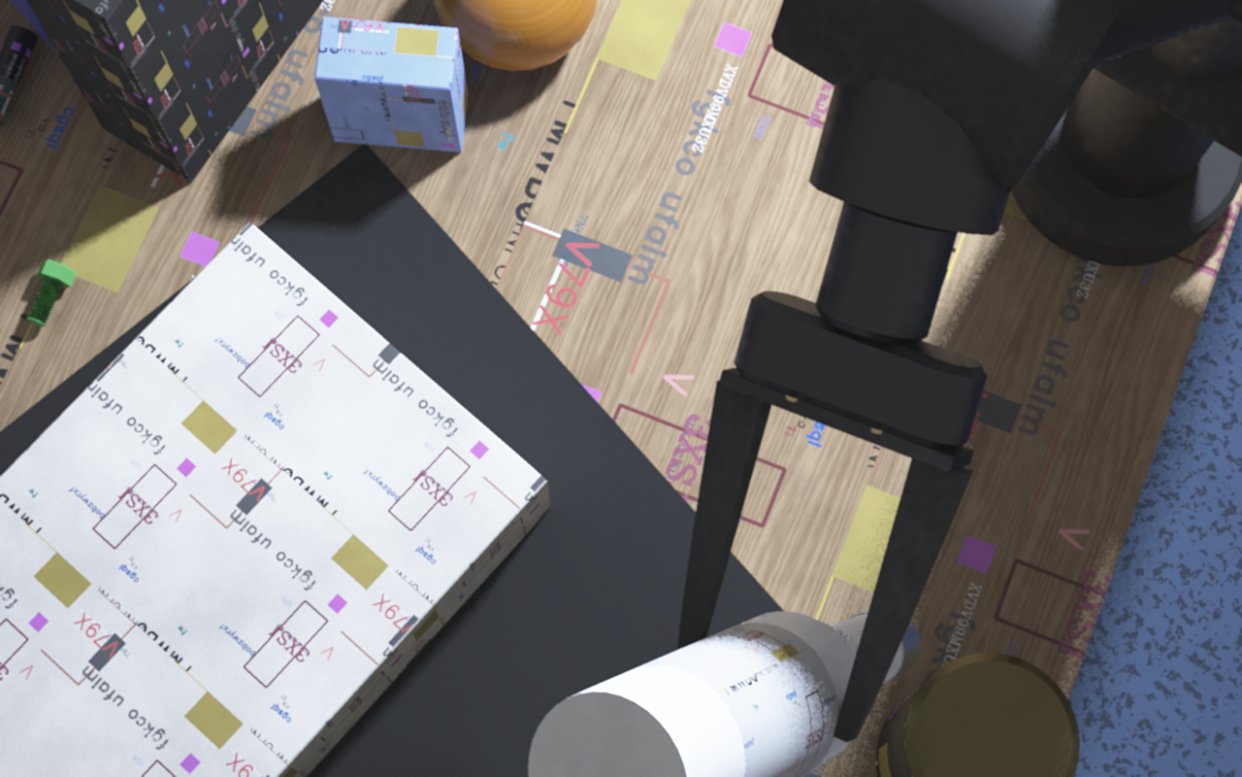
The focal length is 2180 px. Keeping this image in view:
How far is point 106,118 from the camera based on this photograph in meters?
1.074

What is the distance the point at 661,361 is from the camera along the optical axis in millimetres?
1070

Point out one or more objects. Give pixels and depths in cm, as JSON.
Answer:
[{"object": "bolt", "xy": [49, 289], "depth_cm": 106.6}, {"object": "box", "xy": [392, 84], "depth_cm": 101.9}]

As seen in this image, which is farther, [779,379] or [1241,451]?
[1241,451]

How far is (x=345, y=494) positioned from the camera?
989mm

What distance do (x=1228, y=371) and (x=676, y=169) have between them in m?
0.758

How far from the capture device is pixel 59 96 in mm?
1104

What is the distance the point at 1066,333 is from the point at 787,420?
0.145 meters

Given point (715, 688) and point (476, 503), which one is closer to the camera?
point (715, 688)

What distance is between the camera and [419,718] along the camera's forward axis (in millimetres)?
1025

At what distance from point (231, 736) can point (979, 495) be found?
371 mm

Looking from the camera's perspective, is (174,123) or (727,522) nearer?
(727,522)

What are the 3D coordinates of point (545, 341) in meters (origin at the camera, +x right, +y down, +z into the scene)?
(-0.037, -0.023, 1.073)

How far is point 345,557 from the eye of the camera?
982 millimetres

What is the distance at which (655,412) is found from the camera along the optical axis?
106.4cm

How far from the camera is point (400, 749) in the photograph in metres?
1.021

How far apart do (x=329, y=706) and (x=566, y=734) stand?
279 millimetres

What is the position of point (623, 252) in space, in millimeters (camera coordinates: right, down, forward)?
(1, -68, 1085)
